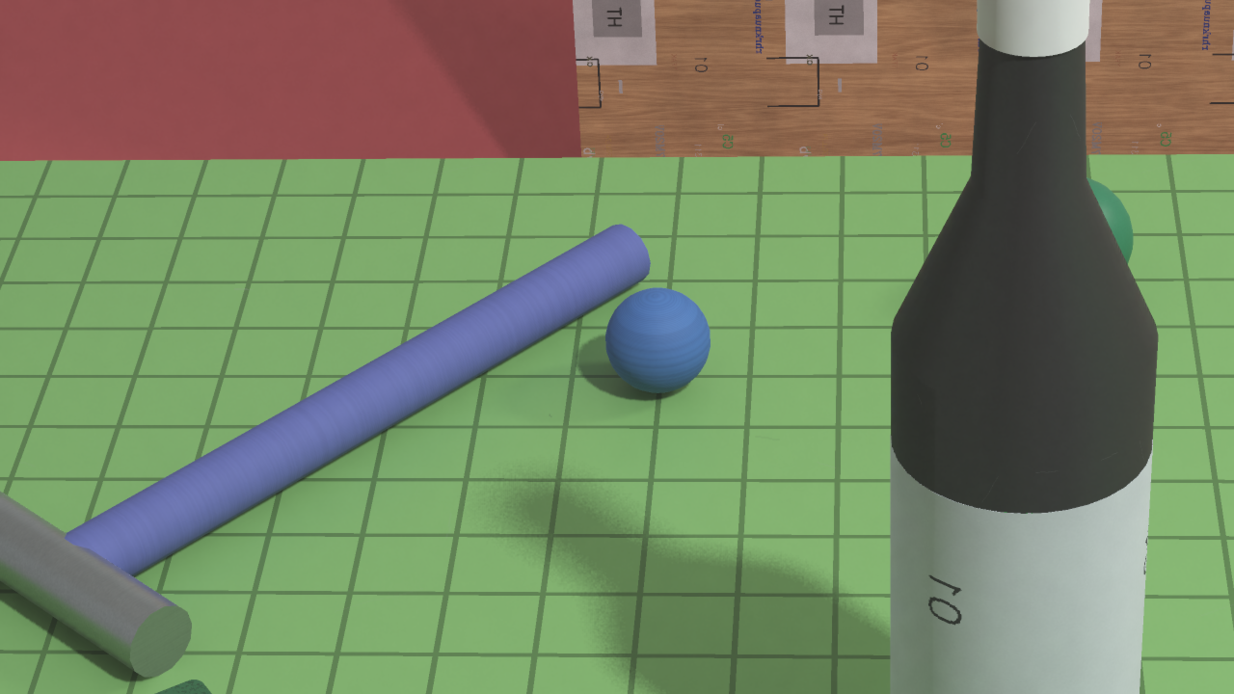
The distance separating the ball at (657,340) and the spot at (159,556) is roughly 0.20 m.
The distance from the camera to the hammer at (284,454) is 1.21 m.
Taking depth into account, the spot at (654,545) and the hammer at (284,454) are 0.14 m apart.
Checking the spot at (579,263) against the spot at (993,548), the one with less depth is the spot at (993,548).
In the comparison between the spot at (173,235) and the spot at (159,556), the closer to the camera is the spot at (159,556).
